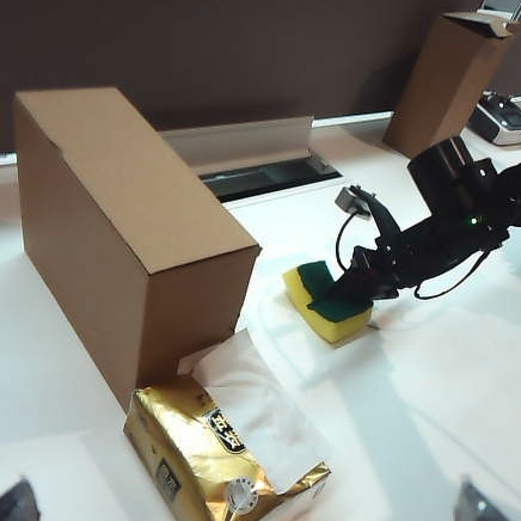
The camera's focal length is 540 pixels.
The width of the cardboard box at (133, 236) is 259mm.
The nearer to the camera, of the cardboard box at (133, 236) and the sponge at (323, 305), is the cardboard box.
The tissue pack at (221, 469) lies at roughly 383mm from the camera.
